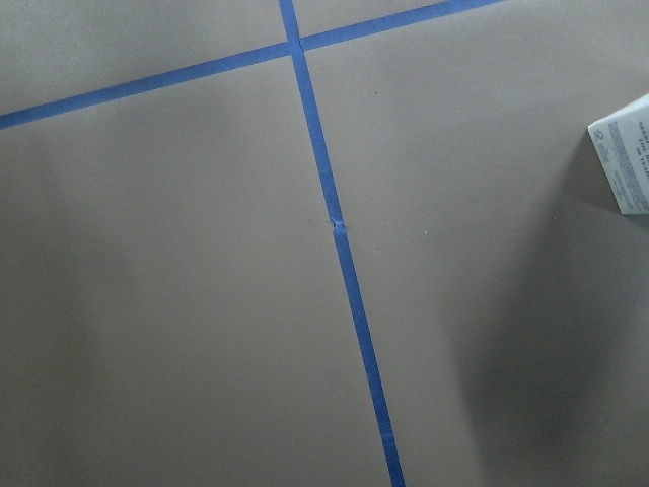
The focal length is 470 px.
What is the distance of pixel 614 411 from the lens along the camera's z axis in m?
0.348

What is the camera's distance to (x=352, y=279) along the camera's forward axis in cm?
35.0

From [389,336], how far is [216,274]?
137 millimetres

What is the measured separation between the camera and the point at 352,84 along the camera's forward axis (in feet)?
1.121

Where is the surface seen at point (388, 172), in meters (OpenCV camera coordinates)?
(0.047, -0.054, 0.345)

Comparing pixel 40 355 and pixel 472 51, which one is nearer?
pixel 472 51

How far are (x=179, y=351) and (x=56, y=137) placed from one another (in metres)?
0.184

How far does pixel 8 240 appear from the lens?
35.5cm

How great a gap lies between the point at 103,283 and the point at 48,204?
72 millimetres

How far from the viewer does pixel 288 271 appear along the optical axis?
0.350 m

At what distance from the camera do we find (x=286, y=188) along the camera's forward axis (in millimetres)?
347

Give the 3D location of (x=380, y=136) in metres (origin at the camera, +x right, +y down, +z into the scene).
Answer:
(0.041, -0.080, 0.343)

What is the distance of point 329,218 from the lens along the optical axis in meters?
0.348

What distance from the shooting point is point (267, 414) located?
0.356m

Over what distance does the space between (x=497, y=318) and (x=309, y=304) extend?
139mm

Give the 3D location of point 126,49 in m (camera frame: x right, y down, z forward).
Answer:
(-0.146, -0.145, 0.345)

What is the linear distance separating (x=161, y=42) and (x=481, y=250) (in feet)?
0.914

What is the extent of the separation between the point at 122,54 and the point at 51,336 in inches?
8.58

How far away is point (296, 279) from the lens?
35.1 cm
